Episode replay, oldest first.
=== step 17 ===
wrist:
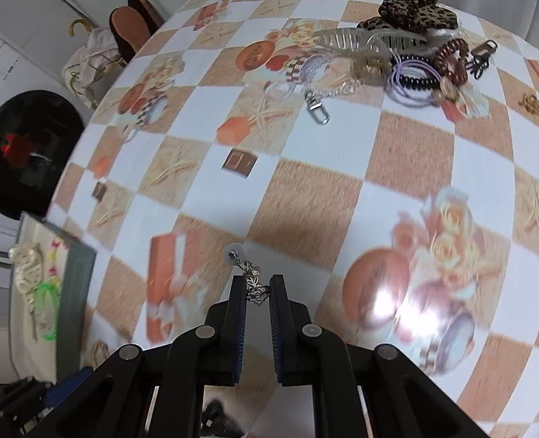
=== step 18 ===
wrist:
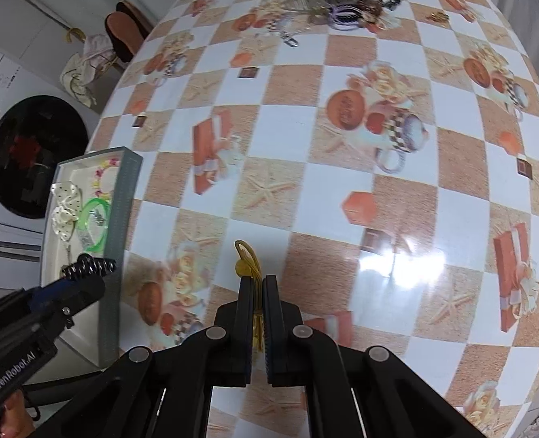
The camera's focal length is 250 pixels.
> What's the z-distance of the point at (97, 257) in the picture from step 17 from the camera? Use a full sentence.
The camera sees the point at (97, 257) in the picture from step 17 at a depth of 21.6 centimetres.
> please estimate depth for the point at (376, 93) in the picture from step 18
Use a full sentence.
The distance between the lens and the point at (376, 93) in the picture from step 18 is 22.5 centimetres.
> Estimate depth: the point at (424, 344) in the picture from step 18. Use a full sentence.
The z-distance from the camera to the point at (424, 344) in the picture from step 18 is 16.6 centimetres.
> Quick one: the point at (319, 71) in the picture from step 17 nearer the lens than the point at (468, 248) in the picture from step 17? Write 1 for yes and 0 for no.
0
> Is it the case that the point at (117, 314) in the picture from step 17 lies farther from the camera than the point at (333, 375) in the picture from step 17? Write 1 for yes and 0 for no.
1
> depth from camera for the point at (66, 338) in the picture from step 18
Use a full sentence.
The point at (66, 338) in the picture from step 18 has a depth from the camera of 25.8 centimetres.
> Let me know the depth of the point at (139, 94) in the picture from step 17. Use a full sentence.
The point at (139, 94) in the picture from step 17 is at a depth of 26.7 centimetres.
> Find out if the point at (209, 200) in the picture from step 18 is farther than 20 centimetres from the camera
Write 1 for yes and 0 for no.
1
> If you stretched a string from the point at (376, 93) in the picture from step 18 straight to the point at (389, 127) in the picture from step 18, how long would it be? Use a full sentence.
The distance separating the point at (376, 93) in the picture from step 18 and the point at (389, 127) in the picture from step 18 is roughly 4.5 centimetres.
